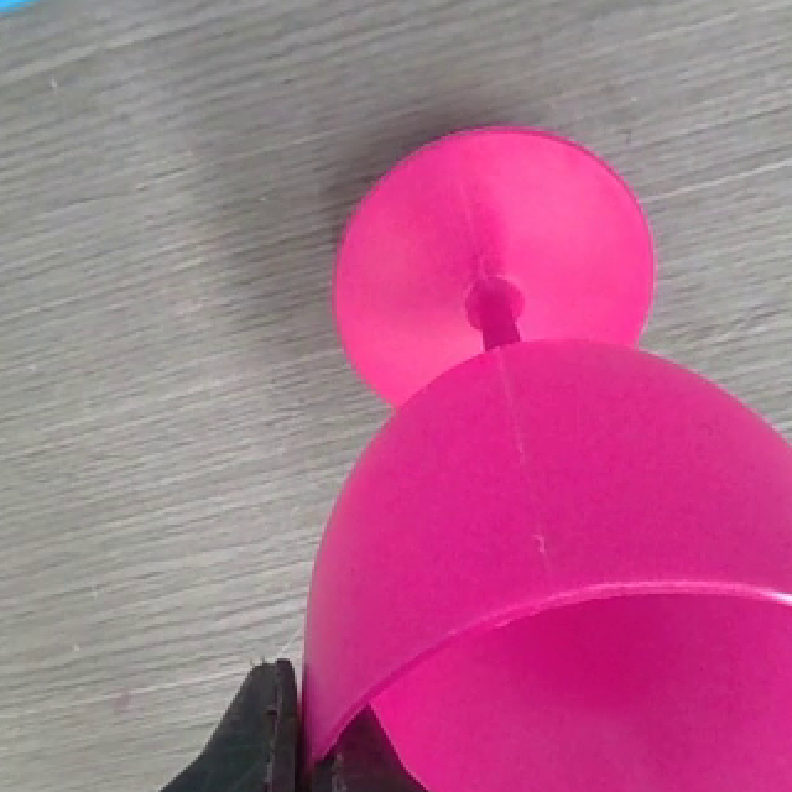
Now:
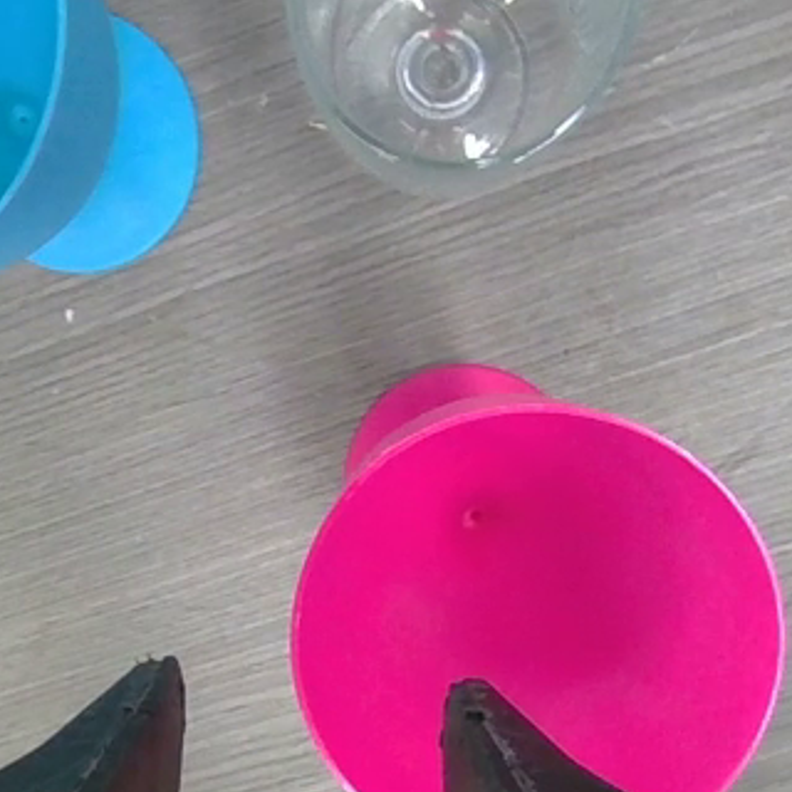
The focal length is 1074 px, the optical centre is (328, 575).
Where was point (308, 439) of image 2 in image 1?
[246, 256]
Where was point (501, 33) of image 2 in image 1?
out of view
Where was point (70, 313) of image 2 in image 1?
out of view
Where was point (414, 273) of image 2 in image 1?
[393, 47]
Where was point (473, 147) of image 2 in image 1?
out of view
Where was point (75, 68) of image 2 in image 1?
out of view
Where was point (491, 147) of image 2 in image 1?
out of view
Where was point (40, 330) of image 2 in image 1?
out of view
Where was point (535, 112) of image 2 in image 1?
out of view
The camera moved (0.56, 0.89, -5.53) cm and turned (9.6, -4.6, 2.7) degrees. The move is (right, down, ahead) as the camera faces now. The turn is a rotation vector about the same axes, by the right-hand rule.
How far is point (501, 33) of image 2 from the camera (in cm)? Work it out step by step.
Match in image 1: out of view, so can't triangulate
Depth ≈ 30.5 cm
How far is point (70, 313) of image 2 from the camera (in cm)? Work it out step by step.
Match in image 1: out of view, so can't triangulate
Depth ≈ 33.2 cm
